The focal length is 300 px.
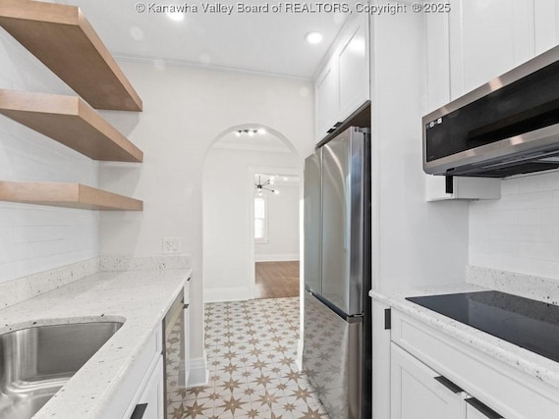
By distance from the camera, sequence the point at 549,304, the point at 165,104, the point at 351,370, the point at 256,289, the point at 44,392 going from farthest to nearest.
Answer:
the point at 256,289, the point at 165,104, the point at 351,370, the point at 549,304, the point at 44,392

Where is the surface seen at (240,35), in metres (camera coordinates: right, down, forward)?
(-0.26, -1.15, 2.02)

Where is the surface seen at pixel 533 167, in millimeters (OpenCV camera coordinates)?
(1046, -174, 1202)

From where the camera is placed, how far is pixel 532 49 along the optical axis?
1040mm

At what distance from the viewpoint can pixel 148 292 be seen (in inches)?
59.4

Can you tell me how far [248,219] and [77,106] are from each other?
3.64 metres

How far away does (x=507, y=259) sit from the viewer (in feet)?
4.73

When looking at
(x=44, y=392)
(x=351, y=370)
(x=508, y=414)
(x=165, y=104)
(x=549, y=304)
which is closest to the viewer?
(x=508, y=414)

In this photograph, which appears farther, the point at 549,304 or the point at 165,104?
the point at 165,104

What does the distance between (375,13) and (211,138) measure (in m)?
1.42

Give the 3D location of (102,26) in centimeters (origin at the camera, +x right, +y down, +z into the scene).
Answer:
(-110, -114, 195)

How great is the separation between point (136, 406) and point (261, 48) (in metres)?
2.15

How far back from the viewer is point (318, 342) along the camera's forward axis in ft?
6.65

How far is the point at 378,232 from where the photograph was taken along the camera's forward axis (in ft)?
5.01

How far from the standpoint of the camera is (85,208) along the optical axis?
189cm

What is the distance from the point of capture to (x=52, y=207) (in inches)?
65.4

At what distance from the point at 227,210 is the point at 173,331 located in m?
3.33

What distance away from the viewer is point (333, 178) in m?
1.78

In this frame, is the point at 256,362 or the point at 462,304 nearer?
the point at 462,304

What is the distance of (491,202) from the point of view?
5.00 ft

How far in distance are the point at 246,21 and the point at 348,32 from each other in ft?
2.07

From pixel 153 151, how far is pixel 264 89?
1.01 metres

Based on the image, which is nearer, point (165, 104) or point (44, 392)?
point (44, 392)
